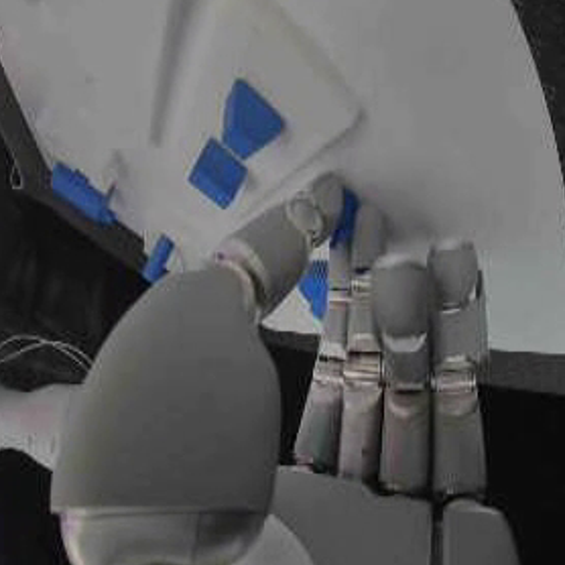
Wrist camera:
<question>What's the minimum gripper opening that fits around the blue block at pixel (250,122)? No need to be exact.</question>
<answer>2 centimeters.</answer>
